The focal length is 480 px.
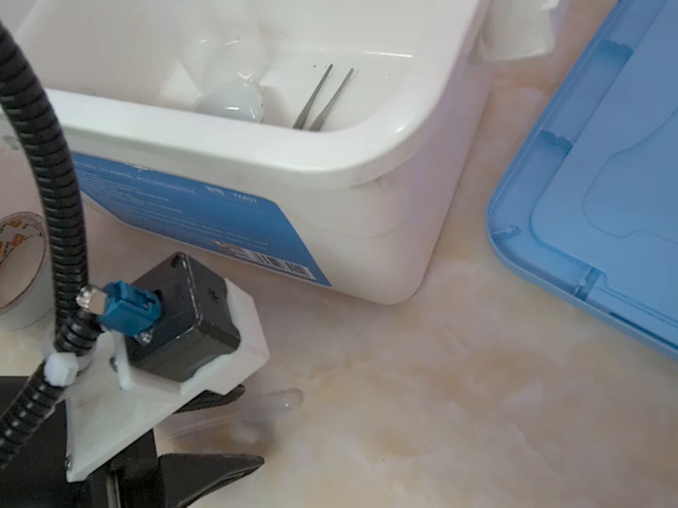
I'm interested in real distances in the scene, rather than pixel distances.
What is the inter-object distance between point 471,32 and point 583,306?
168 mm

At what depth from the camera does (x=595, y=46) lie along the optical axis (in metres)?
0.336

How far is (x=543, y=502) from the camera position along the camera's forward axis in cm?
23.5

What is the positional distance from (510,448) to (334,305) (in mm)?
128

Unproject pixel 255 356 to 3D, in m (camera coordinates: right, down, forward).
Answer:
(-0.031, 0.036, 0.170)

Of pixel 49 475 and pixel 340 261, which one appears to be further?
pixel 340 261

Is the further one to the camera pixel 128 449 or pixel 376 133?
pixel 128 449

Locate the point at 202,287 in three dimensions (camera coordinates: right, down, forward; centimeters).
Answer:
(-4.6, 1.1, 15.7)

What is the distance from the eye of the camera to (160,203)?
0.281m

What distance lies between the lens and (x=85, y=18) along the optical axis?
362 millimetres

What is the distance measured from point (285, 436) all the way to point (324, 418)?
0.026 meters

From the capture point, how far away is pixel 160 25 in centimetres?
41.9

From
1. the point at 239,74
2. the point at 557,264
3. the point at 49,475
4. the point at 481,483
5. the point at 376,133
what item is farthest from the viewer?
the point at 239,74

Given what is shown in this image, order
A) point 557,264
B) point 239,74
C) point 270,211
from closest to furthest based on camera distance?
1. point 270,211
2. point 557,264
3. point 239,74

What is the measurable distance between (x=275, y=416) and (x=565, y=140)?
0.240 m

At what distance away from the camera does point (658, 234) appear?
0.907 ft

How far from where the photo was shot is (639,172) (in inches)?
11.61

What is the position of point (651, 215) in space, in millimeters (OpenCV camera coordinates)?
(174, -19, 282)

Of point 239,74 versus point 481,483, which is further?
point 239,74

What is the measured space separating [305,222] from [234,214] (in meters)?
0.049

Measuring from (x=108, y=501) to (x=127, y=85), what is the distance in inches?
13.13

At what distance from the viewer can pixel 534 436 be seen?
24.9 centimetres

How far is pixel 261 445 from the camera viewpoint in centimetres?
28.0
